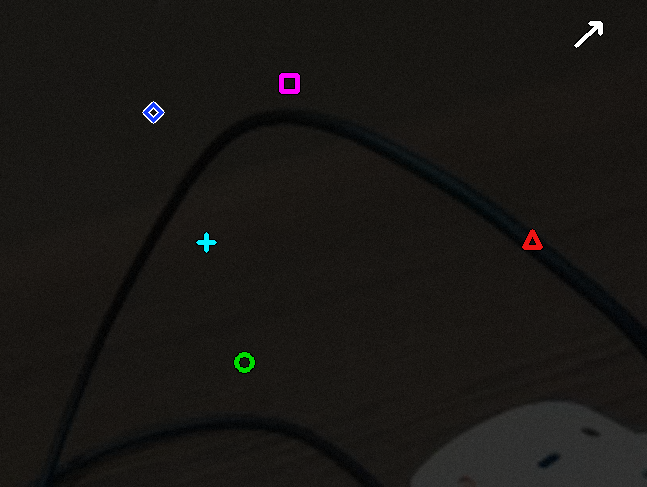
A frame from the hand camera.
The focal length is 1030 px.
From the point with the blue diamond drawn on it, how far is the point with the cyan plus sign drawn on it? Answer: About 9.8 cm.
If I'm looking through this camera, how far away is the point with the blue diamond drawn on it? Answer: About 60.9 cm.
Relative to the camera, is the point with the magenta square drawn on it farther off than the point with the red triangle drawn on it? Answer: Yes.
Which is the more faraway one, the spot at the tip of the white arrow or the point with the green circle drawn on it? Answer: The spot at the tip of the white arrow.
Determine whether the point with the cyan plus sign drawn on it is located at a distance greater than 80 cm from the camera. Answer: No.
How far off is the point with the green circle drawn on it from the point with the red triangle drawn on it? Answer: About 21.8 cm.
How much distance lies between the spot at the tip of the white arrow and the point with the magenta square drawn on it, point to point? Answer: About 18.2 cm.
